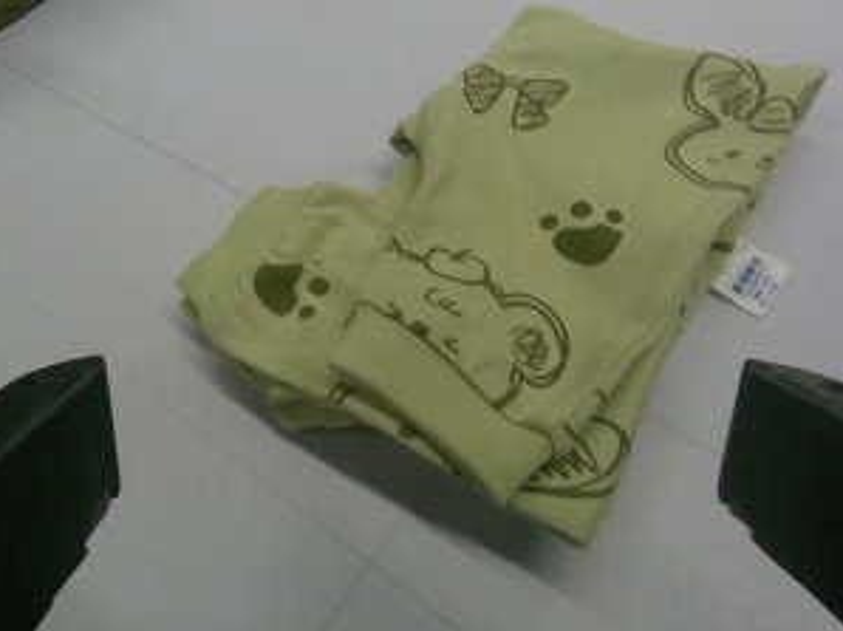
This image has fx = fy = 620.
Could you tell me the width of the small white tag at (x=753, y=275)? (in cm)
Around 2.0 cm across.
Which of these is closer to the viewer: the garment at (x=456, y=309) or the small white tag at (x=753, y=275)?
The garment, it seems.
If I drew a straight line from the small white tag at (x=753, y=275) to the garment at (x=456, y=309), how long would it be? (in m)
Close to 0.123 m.
